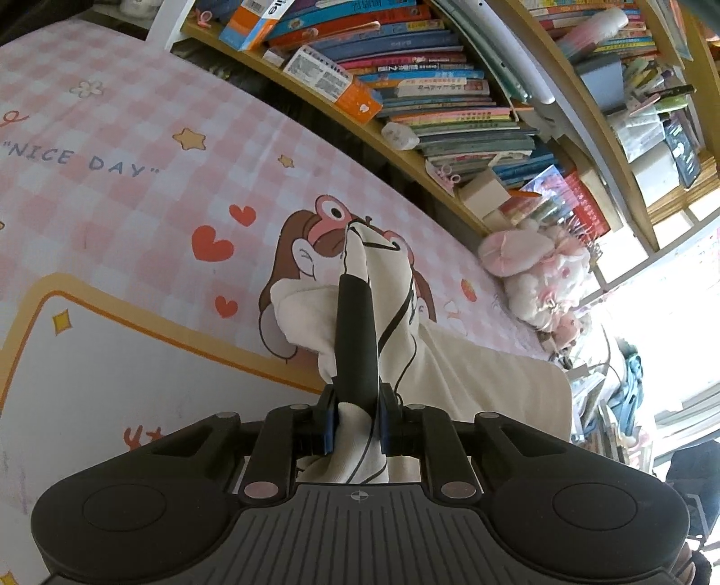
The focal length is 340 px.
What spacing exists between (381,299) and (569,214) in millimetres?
588

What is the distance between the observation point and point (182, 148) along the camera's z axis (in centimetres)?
24.4

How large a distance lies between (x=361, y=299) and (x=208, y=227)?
0.150m

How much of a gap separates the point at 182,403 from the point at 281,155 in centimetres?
27.9

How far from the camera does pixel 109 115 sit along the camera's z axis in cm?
20.0

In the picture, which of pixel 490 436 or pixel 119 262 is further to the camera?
pixel 119 262

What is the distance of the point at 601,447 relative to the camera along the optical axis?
0.453 metres

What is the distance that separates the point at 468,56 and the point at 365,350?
47.5cm

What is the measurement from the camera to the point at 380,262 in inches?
6.71

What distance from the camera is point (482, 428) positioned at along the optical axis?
8.3cm

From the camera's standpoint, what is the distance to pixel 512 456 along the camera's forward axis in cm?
6.7

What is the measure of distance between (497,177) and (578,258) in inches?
7.87

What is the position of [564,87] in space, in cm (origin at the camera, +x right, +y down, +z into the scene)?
(32.1, -34.9, 36.7)

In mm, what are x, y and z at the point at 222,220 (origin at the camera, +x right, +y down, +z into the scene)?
(-109, -70, 242)

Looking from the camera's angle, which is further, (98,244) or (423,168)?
(423,168)

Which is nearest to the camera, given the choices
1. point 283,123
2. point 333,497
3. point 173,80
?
point 333,497

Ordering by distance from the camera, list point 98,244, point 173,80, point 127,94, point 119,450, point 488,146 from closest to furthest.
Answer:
point 119,450, point 98,244, point 127,94, point 173,80, point 488,146

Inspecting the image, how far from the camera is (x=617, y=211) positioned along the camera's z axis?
54.7cm

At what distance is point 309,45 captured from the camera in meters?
0.366

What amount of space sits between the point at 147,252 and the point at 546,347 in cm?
66.9

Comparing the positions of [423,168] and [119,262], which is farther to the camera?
[423,168]

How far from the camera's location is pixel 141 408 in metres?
0.146

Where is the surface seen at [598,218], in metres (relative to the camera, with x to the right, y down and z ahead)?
(0.511, -0.197, 0.569)
